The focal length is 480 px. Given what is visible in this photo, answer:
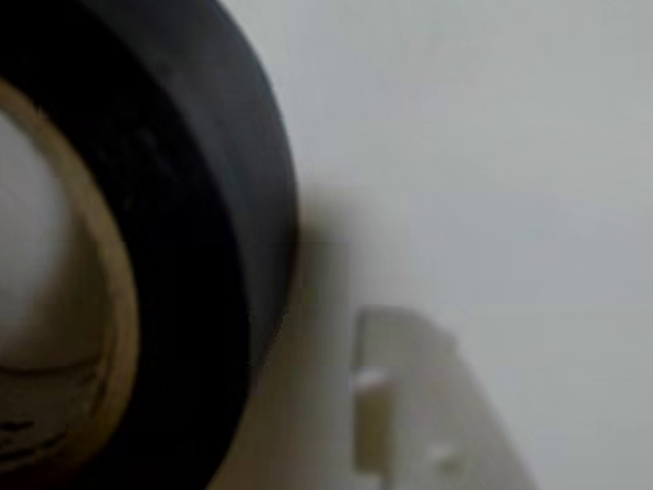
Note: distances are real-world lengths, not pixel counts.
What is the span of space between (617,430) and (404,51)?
3.76 inches

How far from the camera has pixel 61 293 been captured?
0.103 metres

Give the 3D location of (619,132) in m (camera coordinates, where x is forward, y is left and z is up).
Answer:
(0.095, -0.054, 0.021)

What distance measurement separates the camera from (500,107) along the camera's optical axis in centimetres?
9.3

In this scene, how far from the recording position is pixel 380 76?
9.0 cm

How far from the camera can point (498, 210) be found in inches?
3.90

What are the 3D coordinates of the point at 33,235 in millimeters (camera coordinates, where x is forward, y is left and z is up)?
(99, 65, 2)

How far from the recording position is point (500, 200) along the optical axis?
0.323 ft

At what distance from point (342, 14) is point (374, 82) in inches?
0.54

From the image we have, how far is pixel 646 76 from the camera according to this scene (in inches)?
3.63

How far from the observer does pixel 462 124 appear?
9.3 cm

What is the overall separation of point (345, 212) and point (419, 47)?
0.112ft

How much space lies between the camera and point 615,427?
11.7 centimetres

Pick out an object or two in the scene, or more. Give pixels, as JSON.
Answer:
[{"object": "black tape roll", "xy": [190, 132]}]
